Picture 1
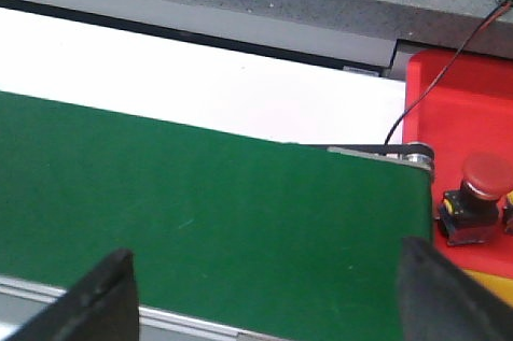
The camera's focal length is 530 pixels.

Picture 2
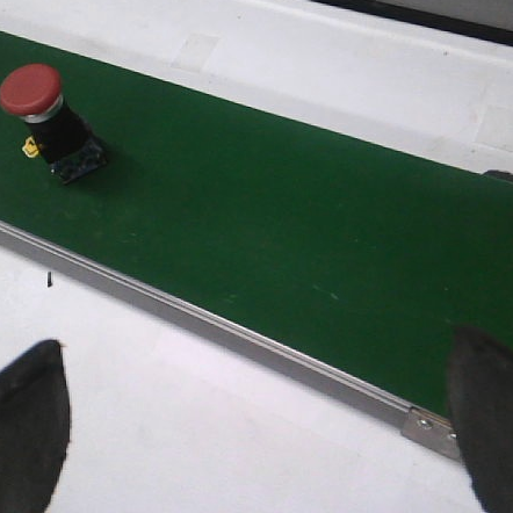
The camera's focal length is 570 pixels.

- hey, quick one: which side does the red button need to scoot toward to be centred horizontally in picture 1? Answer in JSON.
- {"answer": "left"}
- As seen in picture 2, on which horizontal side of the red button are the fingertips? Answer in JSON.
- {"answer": "right"}
